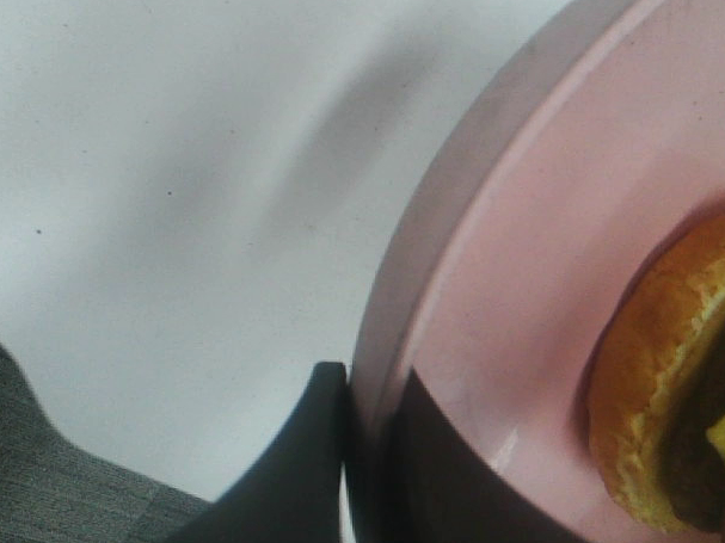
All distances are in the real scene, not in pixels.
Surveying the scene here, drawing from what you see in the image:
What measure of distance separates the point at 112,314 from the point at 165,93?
7.9 centimetres

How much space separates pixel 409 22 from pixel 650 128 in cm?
14.6

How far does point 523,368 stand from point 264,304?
13.1cm

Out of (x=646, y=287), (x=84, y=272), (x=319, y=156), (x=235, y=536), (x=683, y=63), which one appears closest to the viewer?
(x=235, y=536)

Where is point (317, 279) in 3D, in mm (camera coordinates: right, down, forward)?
(-19, 3, 249)

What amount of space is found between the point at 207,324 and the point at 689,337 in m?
0.162

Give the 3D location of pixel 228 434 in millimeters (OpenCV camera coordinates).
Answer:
(-55, 67, 247)

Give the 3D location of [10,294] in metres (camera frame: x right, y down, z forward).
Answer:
(-0.112, 0.007, 0.191)

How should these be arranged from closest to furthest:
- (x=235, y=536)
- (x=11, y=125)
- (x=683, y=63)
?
(x=235, y=536) → (x=683, y=63) → (x=11, y=125)

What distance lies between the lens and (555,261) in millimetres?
124

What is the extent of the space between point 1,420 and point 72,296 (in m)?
0.047

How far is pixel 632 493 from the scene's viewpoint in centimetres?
14.1

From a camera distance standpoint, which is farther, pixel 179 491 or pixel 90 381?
pixel 179 491

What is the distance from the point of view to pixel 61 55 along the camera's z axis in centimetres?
17.8

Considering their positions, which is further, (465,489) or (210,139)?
(210,139)

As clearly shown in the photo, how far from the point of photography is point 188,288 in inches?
8.69

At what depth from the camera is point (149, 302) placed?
0.215 m

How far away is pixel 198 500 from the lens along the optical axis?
9.83 inches

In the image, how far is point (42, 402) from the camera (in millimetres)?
206

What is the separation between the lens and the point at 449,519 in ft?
0.224

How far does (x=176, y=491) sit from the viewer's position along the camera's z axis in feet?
0.796

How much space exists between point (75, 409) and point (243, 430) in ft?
0.216
